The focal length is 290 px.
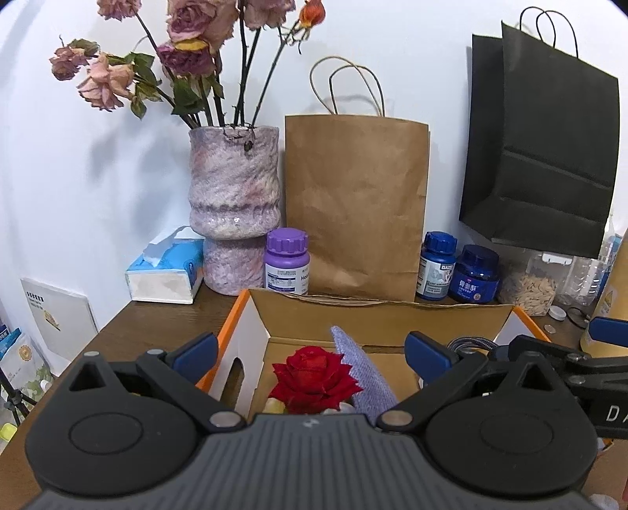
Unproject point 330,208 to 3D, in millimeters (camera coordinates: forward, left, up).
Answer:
(398, -25, 73)

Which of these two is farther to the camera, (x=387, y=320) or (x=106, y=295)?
(x=106, y=295)

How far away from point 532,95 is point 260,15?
1.163ft

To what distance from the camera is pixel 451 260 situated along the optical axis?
0.417 meters

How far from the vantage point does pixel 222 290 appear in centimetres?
41.4

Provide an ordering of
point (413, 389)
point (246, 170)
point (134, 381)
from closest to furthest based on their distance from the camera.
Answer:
point (134, 381) → point (413, 389) → point (246, 170)

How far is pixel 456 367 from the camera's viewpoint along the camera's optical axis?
0.270ft

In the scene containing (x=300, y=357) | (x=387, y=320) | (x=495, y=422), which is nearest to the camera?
(x=495, y=422)

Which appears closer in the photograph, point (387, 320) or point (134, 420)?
point (134, 420)

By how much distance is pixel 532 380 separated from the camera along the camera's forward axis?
7.4cm

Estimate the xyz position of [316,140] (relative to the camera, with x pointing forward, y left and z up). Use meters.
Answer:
(0.372, -0.006, 0.164)

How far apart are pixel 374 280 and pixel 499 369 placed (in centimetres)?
33.4

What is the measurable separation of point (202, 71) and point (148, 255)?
0.823 feet

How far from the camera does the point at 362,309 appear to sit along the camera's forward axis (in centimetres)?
30.6

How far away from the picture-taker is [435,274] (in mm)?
422

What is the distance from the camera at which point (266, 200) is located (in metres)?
0.373

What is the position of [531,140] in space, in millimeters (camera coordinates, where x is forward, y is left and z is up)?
(285, -294, 163)

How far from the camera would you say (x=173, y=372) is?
3.03 inches

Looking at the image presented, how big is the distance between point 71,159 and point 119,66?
0.410 metres

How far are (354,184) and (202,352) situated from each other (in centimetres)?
31.4

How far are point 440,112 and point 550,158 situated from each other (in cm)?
18.6

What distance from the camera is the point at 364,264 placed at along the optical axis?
40.9cm

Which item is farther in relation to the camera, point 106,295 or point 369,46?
point 106,295
